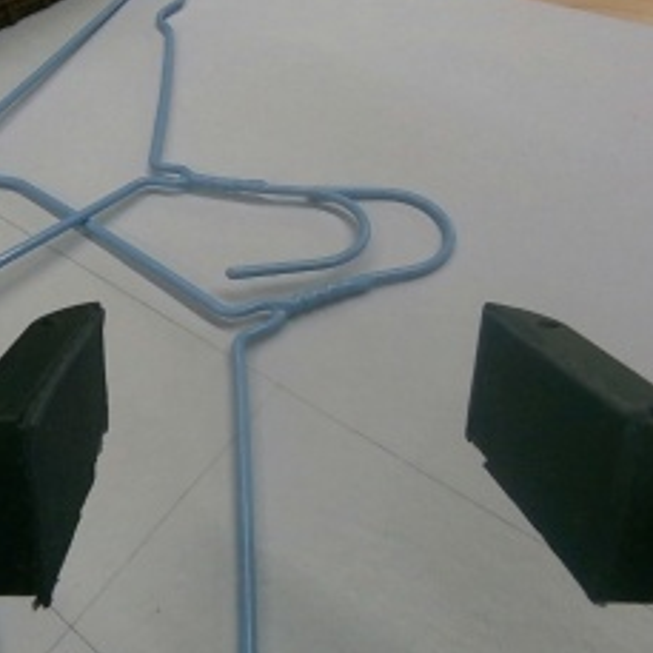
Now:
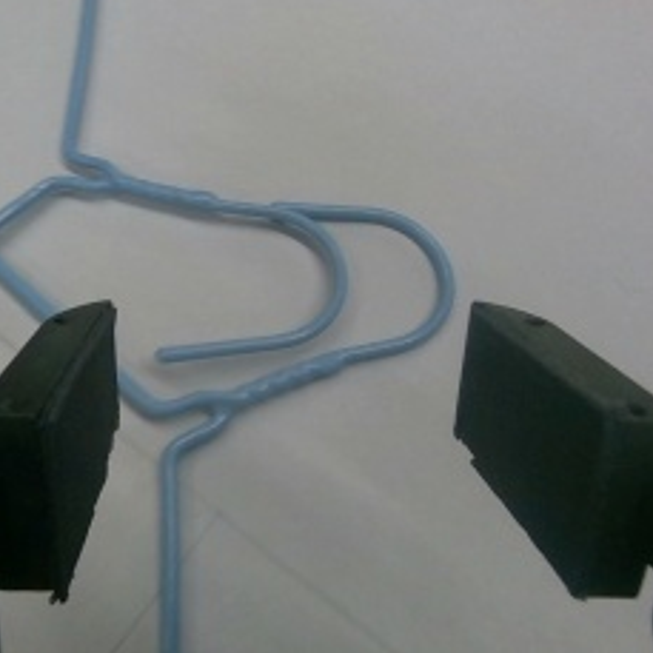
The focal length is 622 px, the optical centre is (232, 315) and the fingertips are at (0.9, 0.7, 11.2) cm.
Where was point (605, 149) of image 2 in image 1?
[569, 148]
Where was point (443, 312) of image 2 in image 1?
[447, 250]
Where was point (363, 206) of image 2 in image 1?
[381, 188]
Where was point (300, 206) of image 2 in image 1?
[334, 189]
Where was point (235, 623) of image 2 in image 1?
[297, 458]
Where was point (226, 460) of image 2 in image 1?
[283, 350]
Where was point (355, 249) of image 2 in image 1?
[376, 214]
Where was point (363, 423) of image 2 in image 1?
[391, 323]
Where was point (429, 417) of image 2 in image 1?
[443, 321]
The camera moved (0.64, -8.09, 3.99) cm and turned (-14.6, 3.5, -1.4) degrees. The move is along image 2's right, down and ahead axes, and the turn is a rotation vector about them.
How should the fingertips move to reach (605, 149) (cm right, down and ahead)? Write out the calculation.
Same point in image 1: (569, 148)
Lens distortion: small
Without the rotation = (569, 148) rotated by (14.6, -3.5, 1.4) degrees = (560, -21)
Disparity in y = -21 − 149 = -170 px
Pixels from centre = -21 − 315 = -336 px
Depth = (focal length × move down − pixels from centre × move ahead) ÷ disparity = (622 × (-8.09) − (-336) × 3.99) ÷ (-170) = (-5031.98 − (-1340.64)) ÷ (-170) = -3691.34 ÷ (-170) = 21.7 cm
Right of the camera = (x − centre x) × depth ÷ focal length = (605 − 232) × 21.7 ÷ 622 = 13.0 cm
Down from the camera = (y − centre y) × depth ÷ focal length = (149 − 315) × 21.7 ÷ 622 = -5.8 cm
From the fingertips = (right, down, depth) − fingertips = (13.0, -5.8, 21.7) − (0.9, 0.7, 11.2) = (12.1, -6.5, 10.5) cm
Would closing now pinch that exact spot? no
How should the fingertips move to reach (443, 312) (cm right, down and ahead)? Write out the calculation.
Same point in image 1: (447, 250)
Lens distortion: small
Without the rotation = (447, 250) rotated by (14.6, -3.5, 1.4) degrees = (420, 90)
Disparity in y = 90 − 312 = -222 px
Pixels from centre = 90 − 315 = -225 px
Depth = (focal length × move down − pixels from centre × move ahead) ÷ disparity = (622 × (-8.09) − (-225) × 3.99) ÷ (-222) = (-5031.98 − (-897.75)) ÷ (-222) = -4134.23 ÷ (-222) = 18.6 cm
Right of the camera = (x − centre x) × depth ÷ focal length = (443 − 232) × 18.6 ÷ 622 = 6.3 cm
Down from the camera = (y − centre y) × depth ÷ focal length = (312 − 315) × 18.6 ÷ 622 = -0.1 cm
From the fingertips = (right, down, depth) − fingertips = (6.3, -0.1, 18.6) − (0.9, 0.7, 11.2) = (5.4, -0.8, 7.4) cm
Would closing now pinch that exact spot? no
